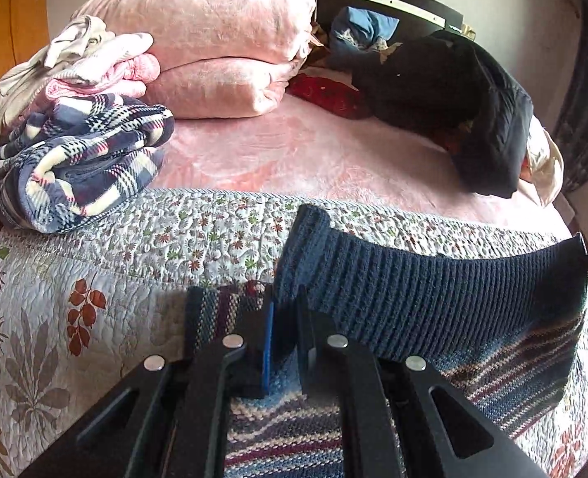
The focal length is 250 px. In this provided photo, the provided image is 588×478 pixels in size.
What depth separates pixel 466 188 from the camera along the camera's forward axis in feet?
1.56

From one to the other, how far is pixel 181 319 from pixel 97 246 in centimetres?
16.9

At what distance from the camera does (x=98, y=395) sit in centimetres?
16.9

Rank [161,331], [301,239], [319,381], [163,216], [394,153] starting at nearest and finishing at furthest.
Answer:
[319,381] → [301,239] → [161,331] → [163,216] → [394,153]

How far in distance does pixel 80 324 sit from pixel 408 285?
331 millimetres

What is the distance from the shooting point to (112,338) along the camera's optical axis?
213mm

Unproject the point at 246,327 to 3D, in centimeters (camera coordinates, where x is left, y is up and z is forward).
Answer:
(1.8, -3.4, 9.2)

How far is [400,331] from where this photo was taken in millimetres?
131

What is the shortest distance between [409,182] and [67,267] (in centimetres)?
59.8

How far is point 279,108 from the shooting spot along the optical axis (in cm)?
58.3

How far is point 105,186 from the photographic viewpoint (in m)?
0.27

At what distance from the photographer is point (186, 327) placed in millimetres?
224

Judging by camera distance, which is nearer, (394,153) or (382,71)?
(394,153)

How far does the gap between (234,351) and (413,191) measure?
460 mm

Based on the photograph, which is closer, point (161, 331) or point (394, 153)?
point (161, 331)

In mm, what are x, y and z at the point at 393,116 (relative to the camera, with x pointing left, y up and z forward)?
(-274, 330, 599)

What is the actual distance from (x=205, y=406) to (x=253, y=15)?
1.702 ft

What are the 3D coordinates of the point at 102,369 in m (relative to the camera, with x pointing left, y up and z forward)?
(0.204, -0.143, 0.188)

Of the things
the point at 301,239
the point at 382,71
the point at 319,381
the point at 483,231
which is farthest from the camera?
the point at 382,71

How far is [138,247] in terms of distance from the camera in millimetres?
287

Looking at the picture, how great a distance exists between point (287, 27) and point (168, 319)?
0.50 meters

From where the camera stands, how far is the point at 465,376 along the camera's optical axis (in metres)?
0.13

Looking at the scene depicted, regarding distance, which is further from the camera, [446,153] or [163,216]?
[446,153]
